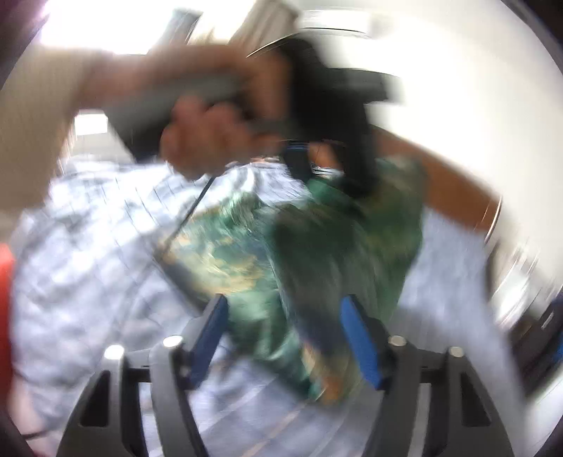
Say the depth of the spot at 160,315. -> around 22.2 cm
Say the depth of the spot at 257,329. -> around 24.2 cm
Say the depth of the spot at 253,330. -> around 24.1 cm
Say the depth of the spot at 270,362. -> around 21.4 cm
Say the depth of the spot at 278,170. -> around 116.4 cm
